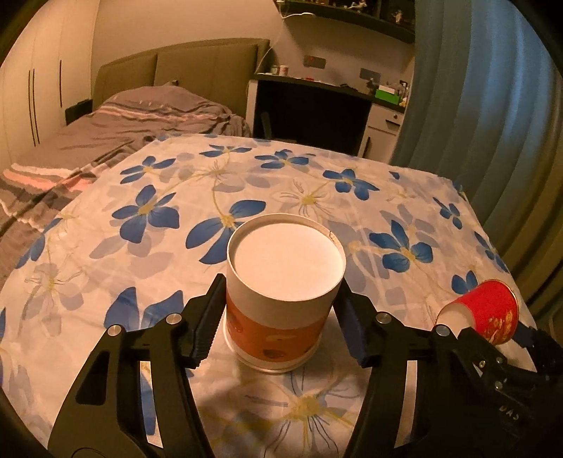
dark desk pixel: (310, 106)
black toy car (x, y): Not in frame.
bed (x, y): (106, 134)
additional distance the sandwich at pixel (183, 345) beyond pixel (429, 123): Not in this picture.
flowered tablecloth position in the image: (211, 197)
